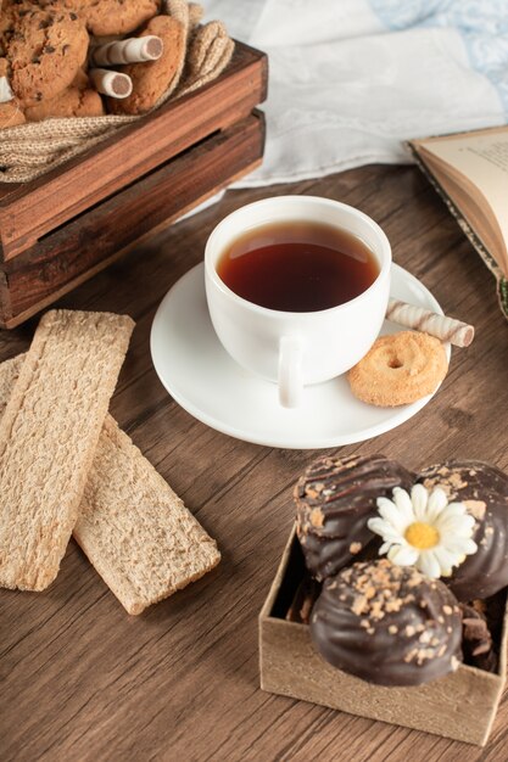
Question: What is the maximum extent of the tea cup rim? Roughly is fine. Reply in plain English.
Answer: Based on the photo, the length of the tea cup rim is estimated at 0.09 metres.

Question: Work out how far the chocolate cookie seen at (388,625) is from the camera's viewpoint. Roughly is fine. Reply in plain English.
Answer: The distance from the camera to the chocolate cookie seen at (388,625) comes out to 0.59 metres.

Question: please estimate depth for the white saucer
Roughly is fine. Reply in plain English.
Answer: The depth of the white saucer is 0.76 metres.

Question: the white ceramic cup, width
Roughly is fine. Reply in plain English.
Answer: Measured across, the white ceramic cup comes to 0.09 metres.

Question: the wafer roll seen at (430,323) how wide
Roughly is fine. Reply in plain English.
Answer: From the image, the width of the wafer roll seen at (430,323) is estimated at 0.01 metres.

